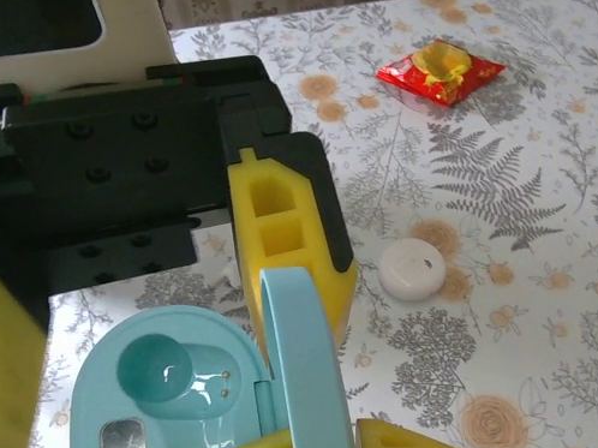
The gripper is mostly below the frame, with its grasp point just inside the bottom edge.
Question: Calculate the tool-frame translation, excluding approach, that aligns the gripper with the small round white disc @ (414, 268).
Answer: Go 6.2 cm right and 7.3 cm down.

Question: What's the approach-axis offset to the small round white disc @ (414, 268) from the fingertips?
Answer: Close to 23.6 cm.

